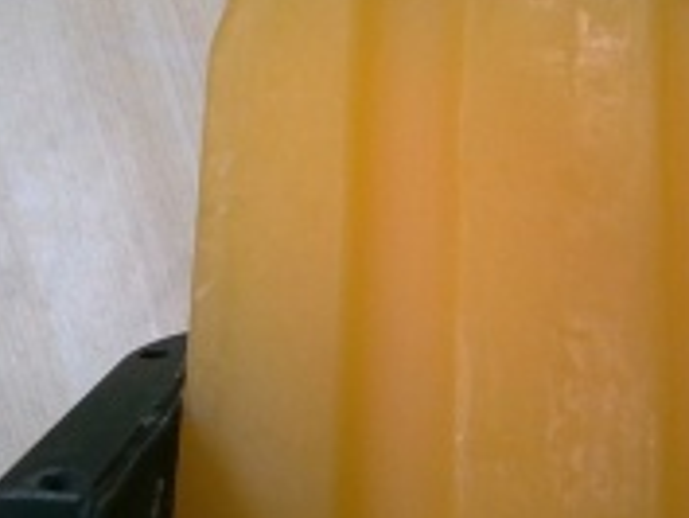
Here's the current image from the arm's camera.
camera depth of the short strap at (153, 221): no short strap visible
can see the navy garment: NO
the orange soap bar at (558, 375) camera range: 0.07 metres
